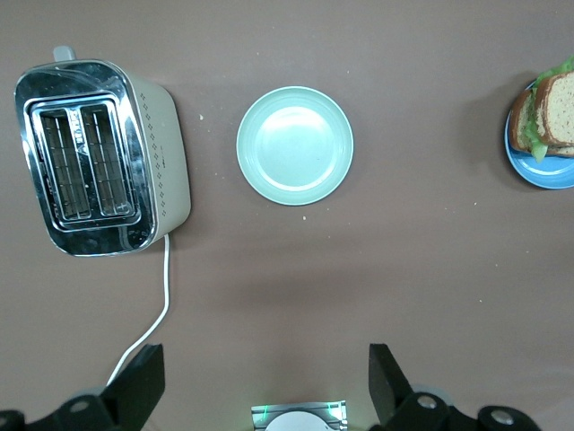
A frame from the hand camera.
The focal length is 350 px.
Which horizontal direction in the image must a gripper holding the sandwich go to deliver it to the toaster, left or right?
Options: left | right
left
If someone accidentally deleted half the image and the toaster survived, which half went, right or left?
Options: left | right
right
